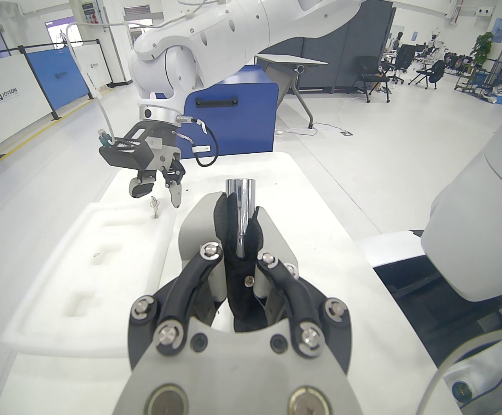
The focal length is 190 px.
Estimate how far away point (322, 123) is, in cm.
260.5
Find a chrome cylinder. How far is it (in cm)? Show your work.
Pixel: (241, 206)
Edges: (240, 179), (240, 257)
Size in the image = 257 - 179 = 78 px
Real size ≈ 5.2 cm
Distance from the camera = focal length * real size / size in the image = 190 * 5.2 / 78 = 12.7 cm
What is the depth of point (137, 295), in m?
0.273
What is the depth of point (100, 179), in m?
1.711
